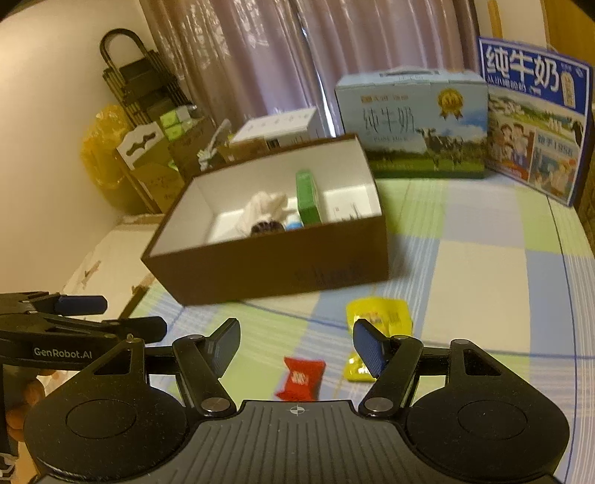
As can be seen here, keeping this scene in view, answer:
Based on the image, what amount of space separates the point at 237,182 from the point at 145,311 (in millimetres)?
313

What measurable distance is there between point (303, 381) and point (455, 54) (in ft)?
4.469

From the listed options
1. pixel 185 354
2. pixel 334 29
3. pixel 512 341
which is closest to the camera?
pixel 185 354

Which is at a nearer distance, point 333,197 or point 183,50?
point 333,197

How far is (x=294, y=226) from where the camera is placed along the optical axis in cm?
45.9

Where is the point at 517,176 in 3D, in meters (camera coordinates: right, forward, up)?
(0.440, 0.410, 0.162)

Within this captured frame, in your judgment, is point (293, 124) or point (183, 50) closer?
point (293, 124)

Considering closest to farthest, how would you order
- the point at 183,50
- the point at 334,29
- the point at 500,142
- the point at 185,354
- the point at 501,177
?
the point at 185,354 < the point at 500,142 < the point at 501,177 < the point at 334,29 < the point at 183,50

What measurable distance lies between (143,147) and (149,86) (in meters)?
0.570

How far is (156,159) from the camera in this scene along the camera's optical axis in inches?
49.36

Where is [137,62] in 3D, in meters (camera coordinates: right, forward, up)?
(-1.083, 1.304, 1.324)

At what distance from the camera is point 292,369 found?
0.296m

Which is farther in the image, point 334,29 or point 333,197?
point 334,29

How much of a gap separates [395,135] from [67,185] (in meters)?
1.676

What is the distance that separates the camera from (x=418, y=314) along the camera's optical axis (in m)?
0.319

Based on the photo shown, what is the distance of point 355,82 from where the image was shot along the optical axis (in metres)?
0.417

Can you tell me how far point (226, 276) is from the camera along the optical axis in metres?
0.375

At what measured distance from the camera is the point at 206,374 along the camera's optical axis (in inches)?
2.77

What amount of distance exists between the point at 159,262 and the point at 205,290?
8.2 centimetres

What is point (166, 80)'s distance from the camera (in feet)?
4.981

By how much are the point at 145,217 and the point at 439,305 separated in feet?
4.956

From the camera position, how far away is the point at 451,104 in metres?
0.366

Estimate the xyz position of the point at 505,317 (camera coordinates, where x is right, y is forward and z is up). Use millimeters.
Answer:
(259, 270, -74)
